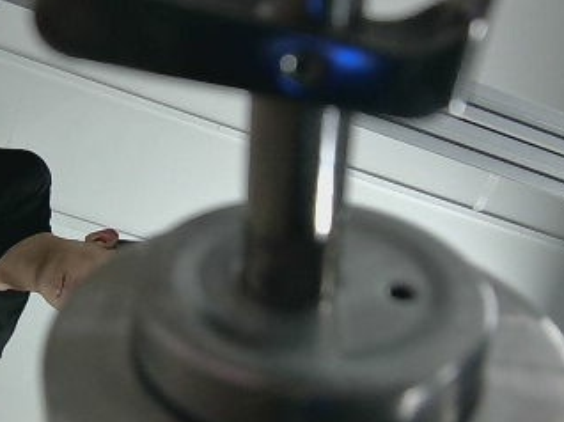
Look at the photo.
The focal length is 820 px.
Q: What's the distance from my viewpoint to pixel <195, 309>? Round it.
A: around 5 inches
Q: What's the distance from my viewpoint to pixel <286, 288>? Round it.
A: around 5 inches
Q: What's the distance from my viewpoint to pixel <236, 39>? Round it.
A: around 5 inches
Q: What's the distance from my viewpoint to pixel <165, 305>? Round it.
A: around 5 inches
Q: What's the distance from my viewpoint to pixel <275, 23>? Round it.
A: around 5 inches
Q: What's the distance from my viewpoint to pixel <123, 45>? Round it.
A: around 5 inches
